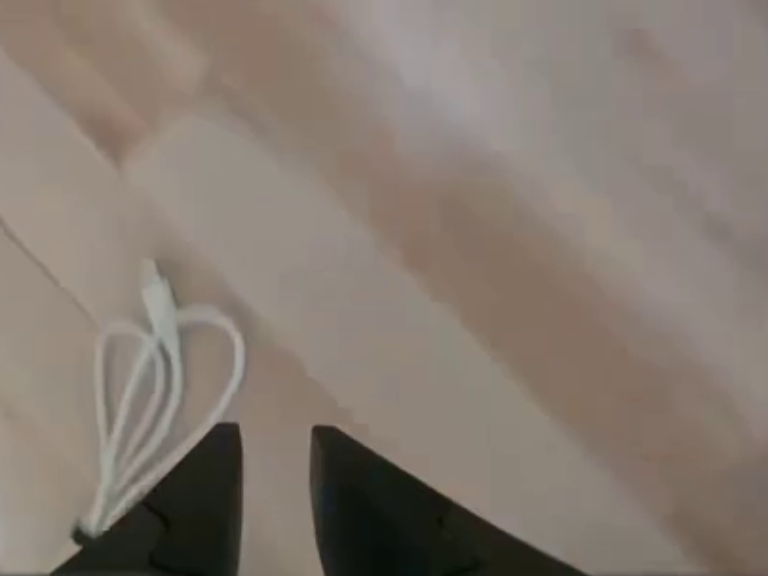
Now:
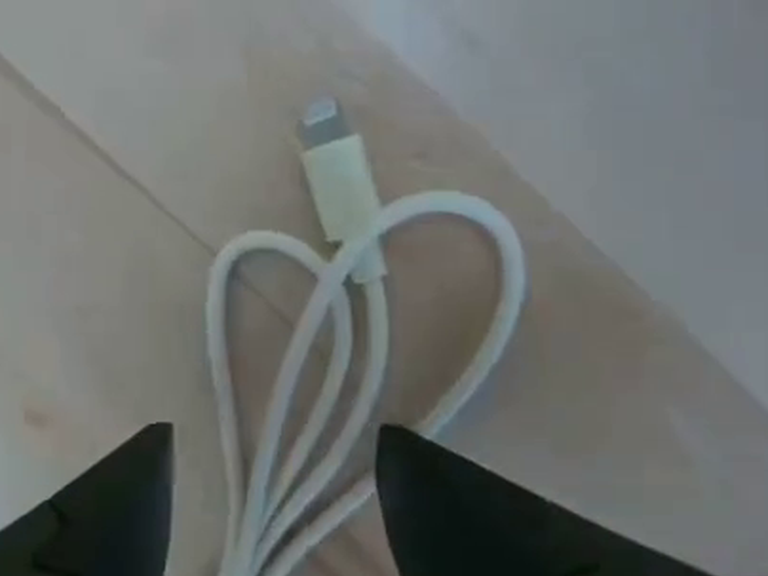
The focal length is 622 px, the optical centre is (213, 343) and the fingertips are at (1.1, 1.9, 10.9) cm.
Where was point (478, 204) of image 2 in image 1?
[225, 320]
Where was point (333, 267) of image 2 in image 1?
[153, 338]
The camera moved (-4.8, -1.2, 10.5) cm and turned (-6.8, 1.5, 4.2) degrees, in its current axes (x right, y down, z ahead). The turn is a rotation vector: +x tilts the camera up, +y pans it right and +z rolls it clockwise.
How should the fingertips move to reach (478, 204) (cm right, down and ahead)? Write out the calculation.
Match in image 1: (225, 320)
Lens distortion: small
Corrected for the turn = (225, 320) rotated by (6.8, -1.5, -4.2) degrees = (204, 245)
Shift in x = 204 - 478 = -274 px
Pixels from centre = 204 - 213 = -9 px
Depth = (focal length · move right - pixels from centre · move ahead) / shift = (622 · (-4.8) - (-9) · 10.5) / (-274) = (-2985.6 - (-94.5)) / (-274) = -2891.1 / (-274) = 10.6 cm
Right of the camera = (x - centre x) · depth / focal length = (478 - 213) · 10.6 / 622 = 4.5 cm
Down from the camera = (y - centre y) · depth / focal length = (204 - 343) · 10.6 / 622 = -2.4 cm
From the fingertips = (right, down, depth) - fingertips = (4.5, -2.4, 10.6) - (1.1, 1.9, 10.9) = (3.4, -4.3, -0.3) cm
Between the fingers? no
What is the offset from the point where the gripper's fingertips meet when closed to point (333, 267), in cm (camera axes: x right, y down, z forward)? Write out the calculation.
Match in image 1: (153, 338)
Lens distortion: small
Corrected for the turn = (153, 338) rotated by (6.8, -1.5, -4.2) degrees = (133, 269)
Shift in x = 133 - 333 = -200 px
Pixels from centre = 133 - 213 = -80 px
Depth = (focal length · move right - pixels from centre · move ahead) / shift = (622 · (-4.8) - (-80) · 10.5) / (-200) = (-2985.6 - (-840)) / (-200) = -2145.6 / (-200) = 10.7 cm
Right of the camera = (x - centre x) · depth / focal length = (333 - 213) · 10.7 / 622 = 2.1 cm
Down from the camera = (y - centre y) · depth / focal length = (267 - 343) · 10.7 / 622 = -1.3 cm
From the fingertips = (right, down, depth) - fingertips = (2.1, -1.3, 10.7) - (1.1, 1.9, 10.9) = (1.0, -3.2, -0.2) cm
Between the fingers? no
